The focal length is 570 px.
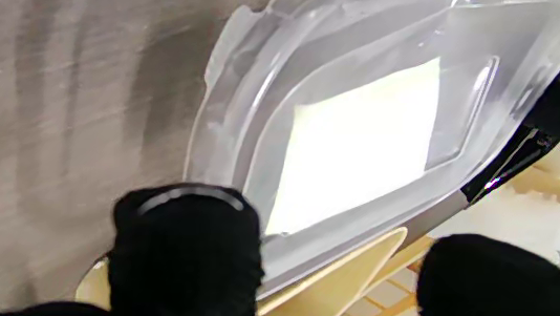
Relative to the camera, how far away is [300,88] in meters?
0.131

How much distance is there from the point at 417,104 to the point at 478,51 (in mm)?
24

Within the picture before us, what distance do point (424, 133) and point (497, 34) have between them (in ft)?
0.123

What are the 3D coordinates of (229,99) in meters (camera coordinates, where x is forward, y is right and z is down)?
(0.117, -0.011, -0.012)

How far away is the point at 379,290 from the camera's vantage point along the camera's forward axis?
26.14 inches

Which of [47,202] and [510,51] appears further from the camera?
[510,51]

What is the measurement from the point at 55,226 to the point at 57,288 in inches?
1.66

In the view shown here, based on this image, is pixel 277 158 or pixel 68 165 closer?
pixel 277 158

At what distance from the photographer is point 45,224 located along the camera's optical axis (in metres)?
0.183

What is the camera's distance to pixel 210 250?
0.215 feet

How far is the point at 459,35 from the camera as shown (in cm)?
18.7

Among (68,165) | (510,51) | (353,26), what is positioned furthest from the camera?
(510,51)

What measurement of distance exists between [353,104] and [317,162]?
1.9cm

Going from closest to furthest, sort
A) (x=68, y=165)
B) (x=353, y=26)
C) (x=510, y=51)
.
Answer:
(x=353, y=26) → (x=68, y=165) → (x=510, y=51)

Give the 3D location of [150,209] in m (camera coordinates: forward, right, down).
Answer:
(0.069, -0.016, 0.006)

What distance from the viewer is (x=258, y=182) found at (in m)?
0.142

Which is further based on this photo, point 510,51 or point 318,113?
point 510,51

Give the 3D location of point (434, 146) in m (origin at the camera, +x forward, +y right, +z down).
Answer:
(0.226, 0.053, -0.003)

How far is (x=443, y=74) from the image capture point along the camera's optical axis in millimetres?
198

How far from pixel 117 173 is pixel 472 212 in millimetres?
686

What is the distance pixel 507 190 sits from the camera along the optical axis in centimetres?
87.1

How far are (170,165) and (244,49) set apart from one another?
0.107m

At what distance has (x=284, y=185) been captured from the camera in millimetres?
158
